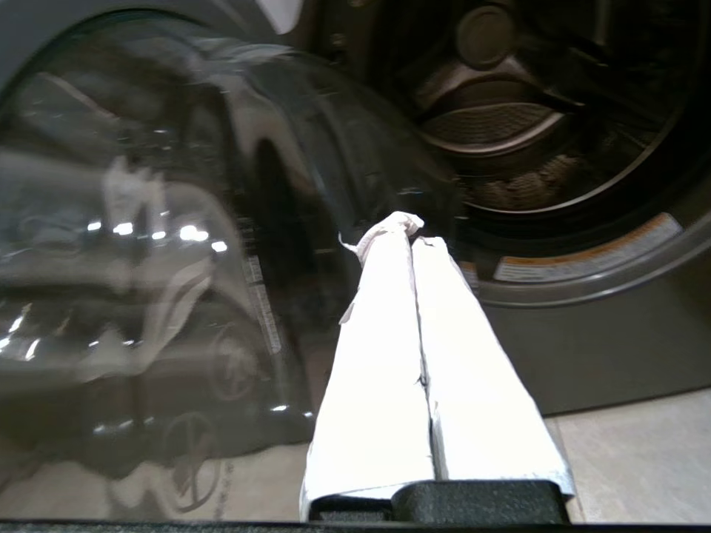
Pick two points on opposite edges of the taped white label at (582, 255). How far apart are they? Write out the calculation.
True size: about 24.4 cm
Opposite edges: (497, 279), (682, 228)
Size in the image = sqrt((682 - 497)^2 + (279 - 228)^2) = 192 px
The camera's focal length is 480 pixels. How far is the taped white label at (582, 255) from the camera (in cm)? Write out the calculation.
Depth = focal length * true size / size in the image = 480 * 24.4 / 192 = 61.0 cm
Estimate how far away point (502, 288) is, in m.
0.659
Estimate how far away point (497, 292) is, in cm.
65.9
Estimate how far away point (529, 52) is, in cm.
95.8
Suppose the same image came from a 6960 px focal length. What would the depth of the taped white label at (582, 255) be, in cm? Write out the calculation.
Depth = focal length * true size / size in the image = 6960 * 24.4 / 192 = 884.5 cm
